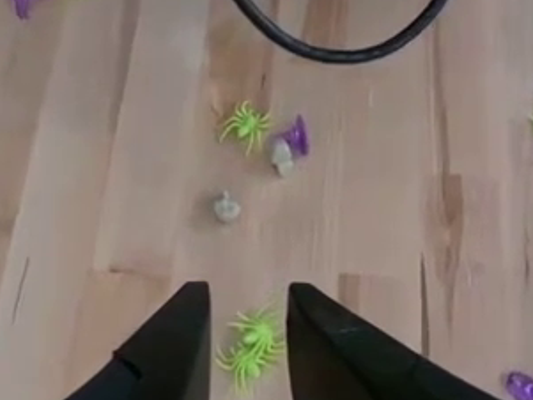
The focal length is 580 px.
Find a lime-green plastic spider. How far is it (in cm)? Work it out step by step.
Pixel: (257, 347)
Endpoints: (227, 370), (277, 315)
Size in pixels = sqrt((277 - 227)^2 + (370 - 315)^2) = 74 px
Actual size: about 3.8 cm
Depth = focal length * actual size / size in pixels = 580 * 3.8 / 74 = 29.8 cm
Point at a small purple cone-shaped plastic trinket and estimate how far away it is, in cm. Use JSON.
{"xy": [530, 392], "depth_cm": 28.0}
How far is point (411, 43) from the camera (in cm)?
35.1
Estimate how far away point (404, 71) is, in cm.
34.4
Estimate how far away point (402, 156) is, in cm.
32.5
